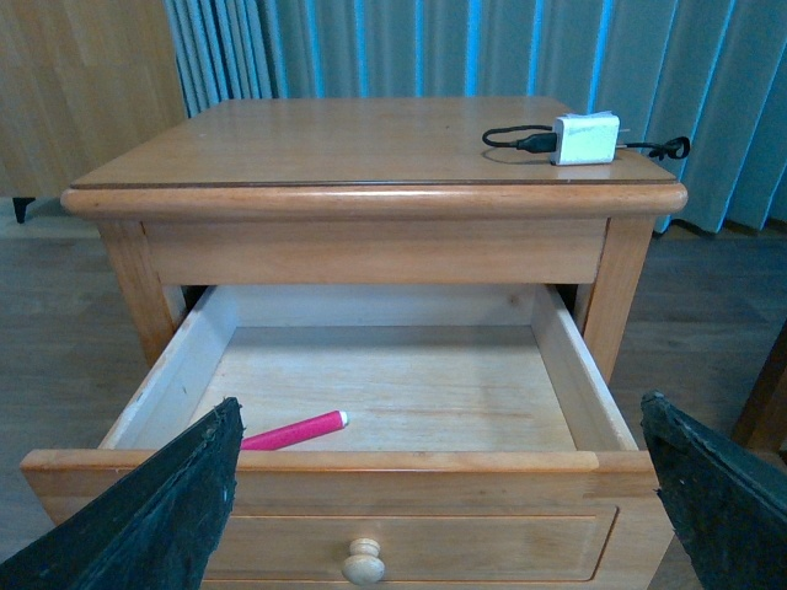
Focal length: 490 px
How far to the left or right of where the gripper is pointing is the drawer at (369,486) in millimetres? Roughly is fine.
22 left
How far to the left or right of where the gripper is pointing is the pink marker at (295,432) in millimetres? Roughly is fine.
91 left
How far ahead of the fingertips is the drawer at (369,486), measured along the gripper's pointing direction in millimetres? Roughly is fine. Digits only.
106
In the tool frame, what's the up-or-down component of the offset to the pink marker at (295,432) from the tool axis in millimetres? Roughly is fine.
229 down
What is the vertical displacement of the drawer at (369,486) from the gripper axis in the end effector's frame in millimetres? Roughly is fine.
153 down
